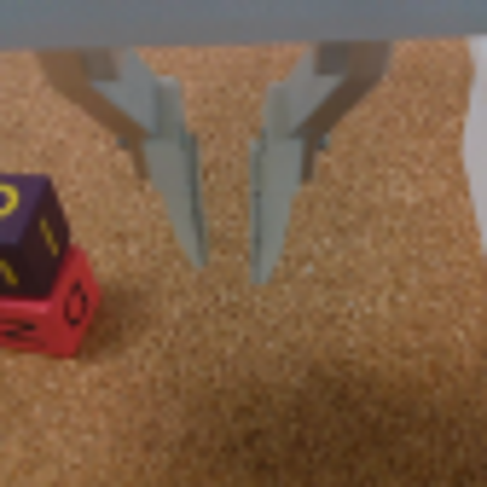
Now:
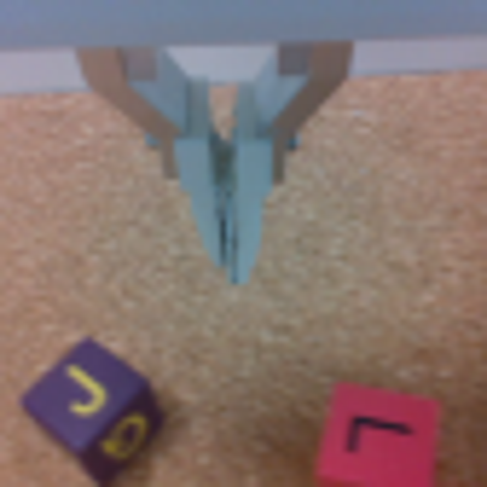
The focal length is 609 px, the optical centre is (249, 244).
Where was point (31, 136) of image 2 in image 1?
out of view
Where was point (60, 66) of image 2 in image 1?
out of view
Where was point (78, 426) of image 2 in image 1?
out of view
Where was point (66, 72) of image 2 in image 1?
out of view
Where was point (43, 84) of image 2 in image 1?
out of view
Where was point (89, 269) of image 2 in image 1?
out of view
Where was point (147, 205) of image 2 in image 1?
out of view
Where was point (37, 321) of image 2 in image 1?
out of view
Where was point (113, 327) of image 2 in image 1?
out of view
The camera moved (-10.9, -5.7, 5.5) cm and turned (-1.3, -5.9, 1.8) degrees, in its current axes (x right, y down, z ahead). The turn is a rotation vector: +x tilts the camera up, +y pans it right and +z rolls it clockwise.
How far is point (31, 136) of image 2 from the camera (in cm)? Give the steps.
Match in image 1: out of view, so can't triangulate
Estimated depth ≈ 38.6 cm
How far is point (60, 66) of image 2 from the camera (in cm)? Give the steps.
Match in image 1: out of view, so can't triangulate
Estimated depth ≈ 39.7 cm
